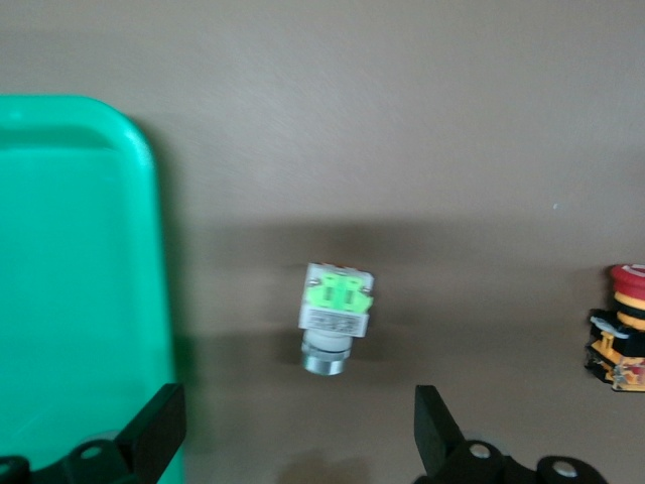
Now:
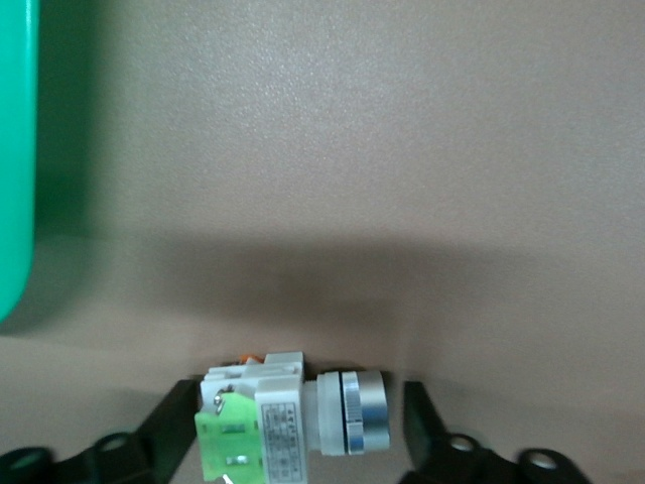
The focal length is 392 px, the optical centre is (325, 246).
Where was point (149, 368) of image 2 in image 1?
out of view
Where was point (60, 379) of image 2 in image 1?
out of view
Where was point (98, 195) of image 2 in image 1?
[209, 426]
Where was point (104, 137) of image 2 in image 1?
[208, 401]
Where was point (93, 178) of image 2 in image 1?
[206, 420]
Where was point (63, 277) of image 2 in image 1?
[198, 466]
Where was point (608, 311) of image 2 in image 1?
[478, 431]
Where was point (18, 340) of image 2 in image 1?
out of view
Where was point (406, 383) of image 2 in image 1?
on the gripper
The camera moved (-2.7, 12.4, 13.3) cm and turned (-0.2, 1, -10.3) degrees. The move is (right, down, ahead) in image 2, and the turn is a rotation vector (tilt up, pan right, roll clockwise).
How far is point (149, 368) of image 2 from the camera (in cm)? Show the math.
Same point in image 1: out of view, so can't triangulate
Depth ≈ 14.7 cm
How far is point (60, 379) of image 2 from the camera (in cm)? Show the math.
Same point in image 1: out of view, so can't triangulate
Depth ≈ 14.6 cm
